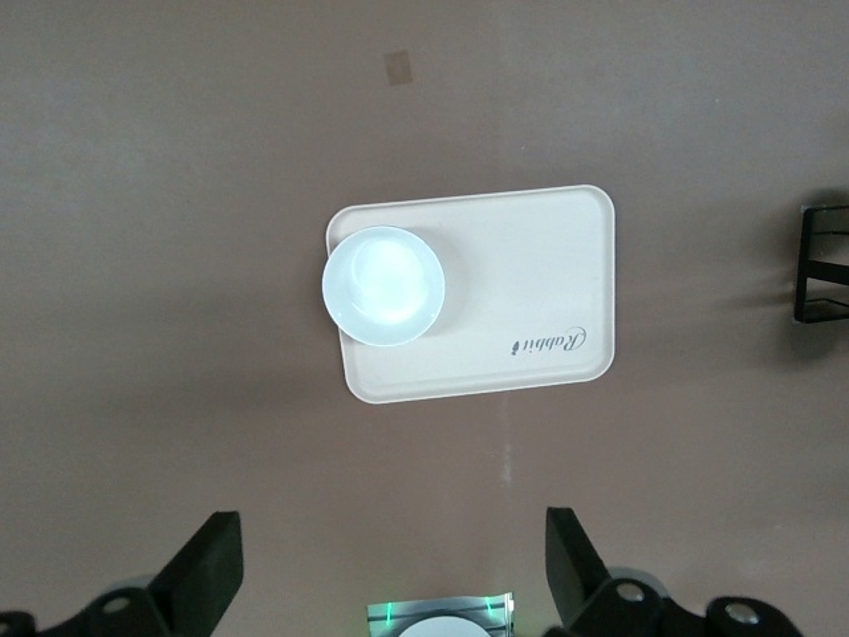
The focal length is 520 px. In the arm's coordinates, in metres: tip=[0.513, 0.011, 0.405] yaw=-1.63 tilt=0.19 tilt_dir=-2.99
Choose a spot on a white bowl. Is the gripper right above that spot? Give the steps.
White bowl: pixel (385, 279)
Going straight down, the gripper lands at: (403, 282)
Gap right in the picture ≈ -0.018 m
Gap up in the picture ≈ 0.004 m
Picture right, in the arm's axes = (cos(yaw), sin(yaw)) = (cos(-1.63), sin(-1.63)) = (-0.059, -0.998)
Picture up, in the arm's axes = (-sin(yaw), cos(yaw)) = (0.998, -0.059)
Move = gap right · picture right + gap up · picture up = -0.018 · (-0.059, -0.998) + 0.004 · (0.998, -0.059) = (0.005, 0.018) m
Goal = tip + move = (0.513, 0.011) + (0.005, 0.018) = (0.518, 0.029) m
Distance to move = √(0.005² + 0.018²) = 0.019 m
Lined up (within 0.02 m)? 0.019 < 0.02, so yes
